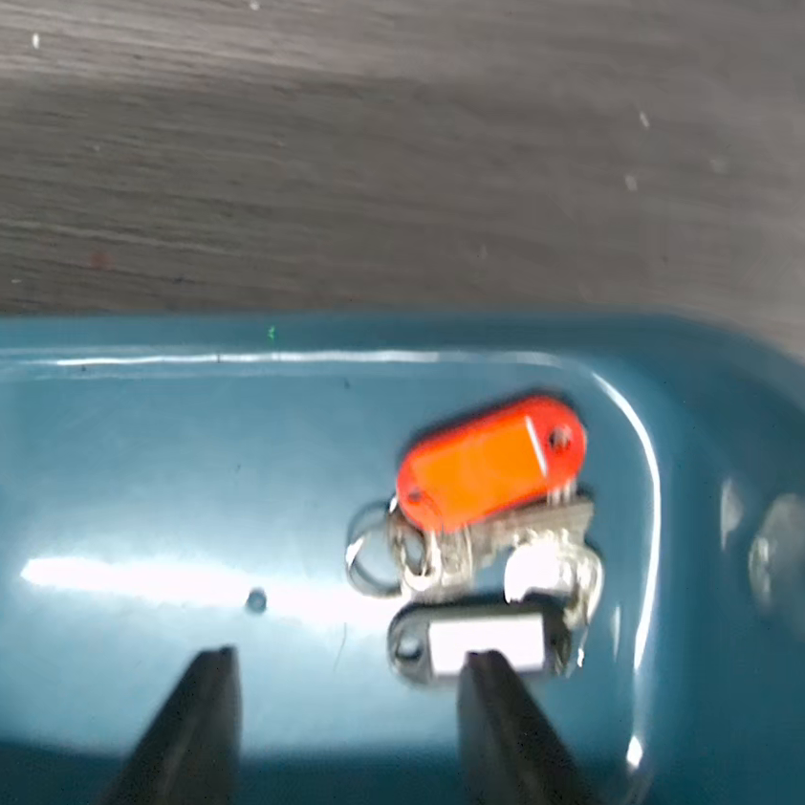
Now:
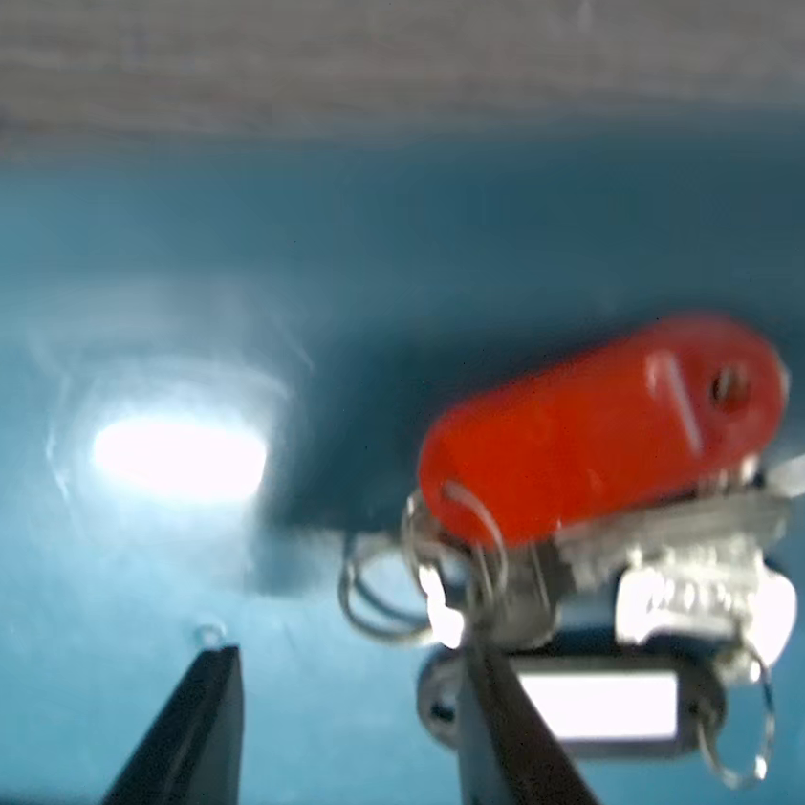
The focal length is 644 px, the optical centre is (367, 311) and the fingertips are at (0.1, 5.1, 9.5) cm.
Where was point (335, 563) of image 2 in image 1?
[340, 548]
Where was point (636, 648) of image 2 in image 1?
[518, 603]
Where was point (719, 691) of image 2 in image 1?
[567, 630]
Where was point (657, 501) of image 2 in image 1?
[525, 506]
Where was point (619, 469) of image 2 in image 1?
[504, 488]
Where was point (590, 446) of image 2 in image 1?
[488, 466]
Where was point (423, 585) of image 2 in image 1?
[395, 560]
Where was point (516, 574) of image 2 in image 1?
[450, 552]
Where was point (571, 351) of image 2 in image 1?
[477, 418]
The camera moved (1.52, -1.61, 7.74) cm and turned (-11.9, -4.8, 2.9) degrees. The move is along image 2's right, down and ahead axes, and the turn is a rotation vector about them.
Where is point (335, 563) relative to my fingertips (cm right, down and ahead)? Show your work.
Same point in image 1: (340, 548)
Lens distortion: small
Corrected for the turn = (340, 548) rotated by (11.9, 4.8, -2.9) degrees = (402, 405)
Parallax in y = 405 − 563 = -158 px
Pixels from centre = 405 − 311 = 94 px
Depth = (focal length × move down − pixels from centre × move ahead) ÷ parallax = (644 × (-1.61) − 94 × 7.74) ÷ (-158) = (-1036.84 − 727.56) ÷ (-158) = -1764.4 ÷ (-158) = 11.2 cm
Right of the camera ≈ -0.6 cm
Down from the camera ≈ 4.1 cm
From the fingertips = (right, down, depth) − fingertips = (-0.6, 4.1, 11.2) − (0.1, 5.1, 9.5) = (-0.7, -1.0, 1.7) cm
If I closed now, would that point be between the fingertips? no
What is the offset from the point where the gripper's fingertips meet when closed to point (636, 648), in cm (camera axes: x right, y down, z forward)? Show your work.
Same point in image 1: (518, 603)
Lens distortion: small
Corrected for the turn = (518, 603) rotated by (11.9, 4.8, -2.9) degrees = (575, 450)
Parallax in y = 450 − 648 = -198 px
Pixels from centre = 450 − 311 = 139 px
Depth = (focal length × move down − pixels from centre × move ahead) ÷ parallax = (644 × (-1.61) − 139 × 7.74) ÷ (-198) = (-1036.84 − 1075.86) ÷ (-198) = -2112.7 ÷ (-198) = 10.7 cm
Right of the camera ≈ 4.5 cm
Down from the camera ≈ 5.2 cm
From the fingertips = (right, down, depth) − fingertips = (4.5, 5.2, 10.7) − (0.1, 5.1, 9.5) = (4.4, 0.1, 1.2) cm
If I closed now, would that point be between the fingertips? maybe
